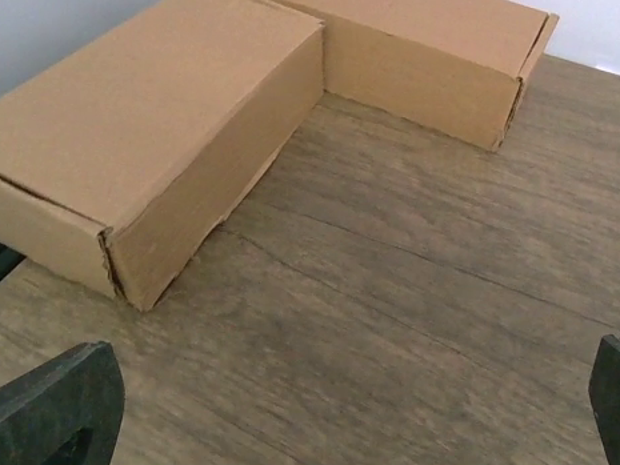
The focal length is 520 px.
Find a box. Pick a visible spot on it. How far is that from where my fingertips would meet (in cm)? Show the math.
Where the fingertips would meet: at (356, 373), depth ≈ 9.5 cm
Box: at (103, 168), depth ≈ 20.7 cm
Forward = object depth - fingertip depth = 20.7 - 9.5 = 11.2 cm
Right of the fingertips ≈ -10.0 cm
Down from the fingertips ≈ -4.0 cm
Distance = √(forward² + right² + down²) = √(11.2² + (-10.0)² + (-4.0)²) = 15.5 cm
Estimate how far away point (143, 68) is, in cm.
25.5
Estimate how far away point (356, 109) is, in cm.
33.5
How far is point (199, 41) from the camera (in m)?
0.276
